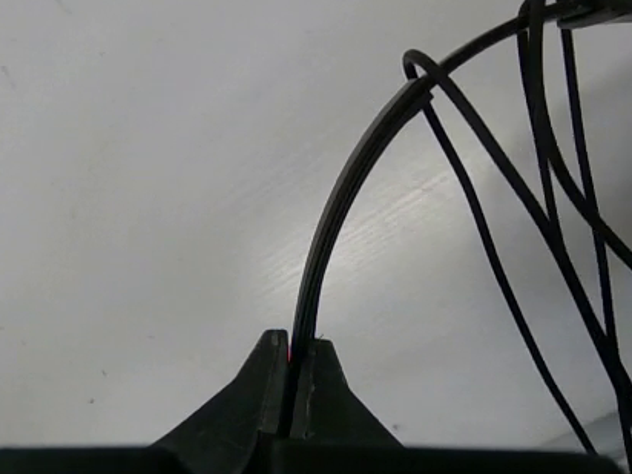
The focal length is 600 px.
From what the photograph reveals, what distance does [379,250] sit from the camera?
0.336 meters

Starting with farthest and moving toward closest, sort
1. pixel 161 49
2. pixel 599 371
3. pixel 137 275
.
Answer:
1. pixel 137 275
2. pixel 161 49
3. pixel 599 371

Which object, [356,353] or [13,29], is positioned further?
[13,29]

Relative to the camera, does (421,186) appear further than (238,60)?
No

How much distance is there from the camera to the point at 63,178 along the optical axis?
1.328 feet

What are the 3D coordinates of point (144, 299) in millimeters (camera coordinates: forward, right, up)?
(394, -112, -41)

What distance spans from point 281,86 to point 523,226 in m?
0.153

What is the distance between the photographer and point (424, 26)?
31.6 centimetres

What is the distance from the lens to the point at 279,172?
352 millimetres

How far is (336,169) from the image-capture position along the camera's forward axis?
0.340 metres

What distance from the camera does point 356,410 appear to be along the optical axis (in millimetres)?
93

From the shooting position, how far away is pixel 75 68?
1.283 ft

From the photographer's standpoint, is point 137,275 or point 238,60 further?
point 137,275

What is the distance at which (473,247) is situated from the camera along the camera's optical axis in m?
0.319

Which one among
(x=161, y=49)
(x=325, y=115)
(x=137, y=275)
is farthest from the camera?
(x=137, y=275)

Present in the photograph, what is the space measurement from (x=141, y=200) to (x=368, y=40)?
171 millimetres

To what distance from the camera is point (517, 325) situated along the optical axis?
315mm

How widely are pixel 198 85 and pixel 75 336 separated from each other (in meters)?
0.195

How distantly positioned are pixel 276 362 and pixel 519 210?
8.80 inches

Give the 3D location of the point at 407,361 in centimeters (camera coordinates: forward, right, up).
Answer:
(33.8, 5.2, -7.1)

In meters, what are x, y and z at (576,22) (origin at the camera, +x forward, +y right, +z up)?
(0.115, 0.049, 0.040)

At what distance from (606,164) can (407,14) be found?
0.126m

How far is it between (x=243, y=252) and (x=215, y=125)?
0.077m
